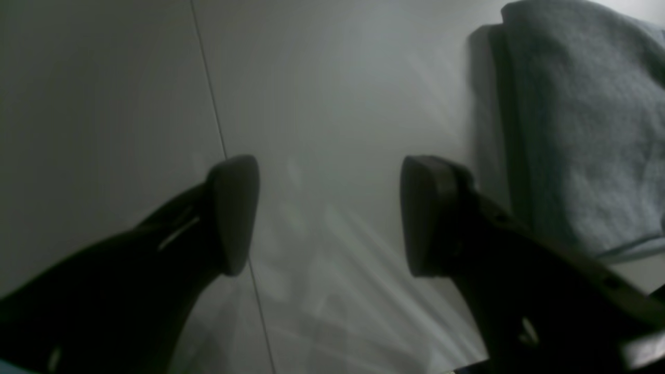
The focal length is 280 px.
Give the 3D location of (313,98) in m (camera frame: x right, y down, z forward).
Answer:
(-0.017, -0.065, 0.200)

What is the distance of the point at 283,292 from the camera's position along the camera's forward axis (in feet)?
0.609

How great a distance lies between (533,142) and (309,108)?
0.155m

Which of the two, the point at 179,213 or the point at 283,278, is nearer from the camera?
the point at 179,213

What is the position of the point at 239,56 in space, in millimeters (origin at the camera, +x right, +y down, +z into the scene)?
(-70, -94, 199)

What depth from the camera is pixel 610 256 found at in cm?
17.7

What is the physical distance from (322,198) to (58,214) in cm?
17.3

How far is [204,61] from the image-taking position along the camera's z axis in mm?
197

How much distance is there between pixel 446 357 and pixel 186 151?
223 mm

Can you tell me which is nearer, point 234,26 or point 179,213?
point 179,213

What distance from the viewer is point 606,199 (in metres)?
0.179

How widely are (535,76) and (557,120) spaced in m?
0.035

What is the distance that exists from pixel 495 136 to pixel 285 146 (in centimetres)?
15.2

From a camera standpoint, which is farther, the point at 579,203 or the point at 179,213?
the point at 579,203

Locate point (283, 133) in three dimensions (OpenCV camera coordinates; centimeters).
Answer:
(-3.8, -3.9, 19.6)

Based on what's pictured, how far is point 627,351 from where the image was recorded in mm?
43

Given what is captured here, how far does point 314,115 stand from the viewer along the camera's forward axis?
0.198 meters

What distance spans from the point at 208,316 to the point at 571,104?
0.272m

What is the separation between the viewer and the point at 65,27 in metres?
0.194

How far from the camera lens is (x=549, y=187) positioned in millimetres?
184

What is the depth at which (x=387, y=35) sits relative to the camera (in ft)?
0.679
